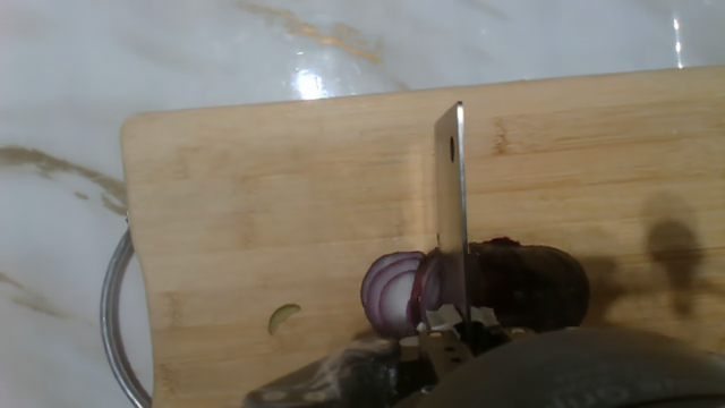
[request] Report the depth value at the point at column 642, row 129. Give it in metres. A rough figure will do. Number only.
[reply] 0.28
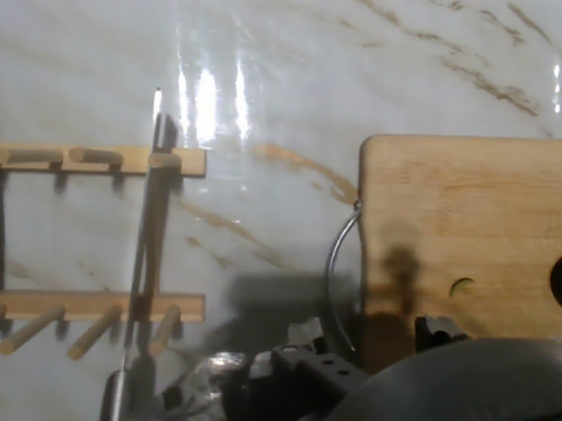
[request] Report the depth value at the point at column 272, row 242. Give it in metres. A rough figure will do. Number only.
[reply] 0.42
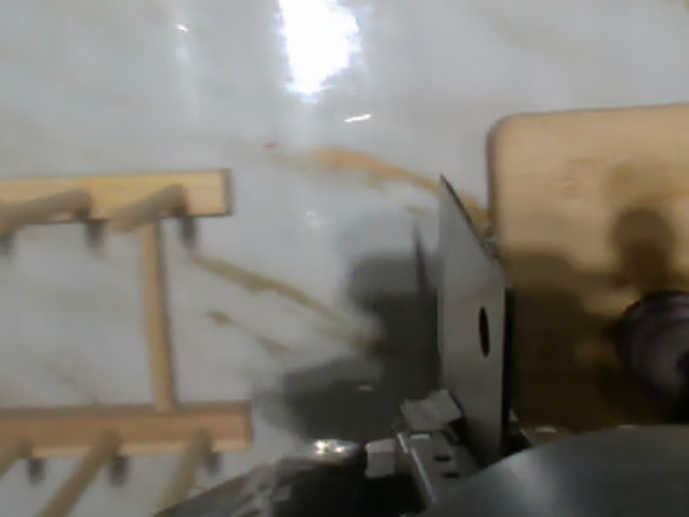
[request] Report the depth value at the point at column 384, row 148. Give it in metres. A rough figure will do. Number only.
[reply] 0.37
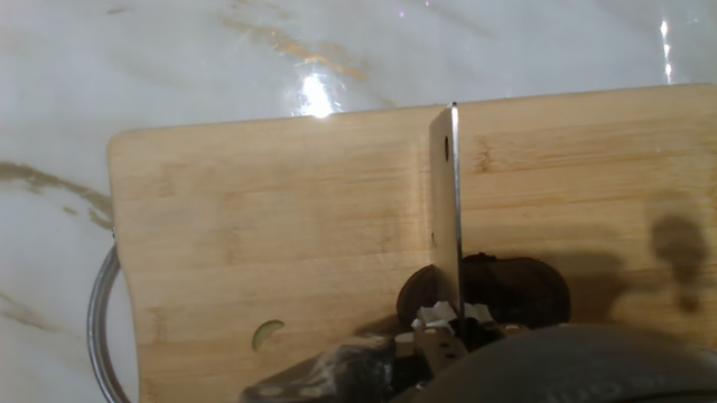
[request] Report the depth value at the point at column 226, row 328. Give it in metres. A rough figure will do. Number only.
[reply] 0.28
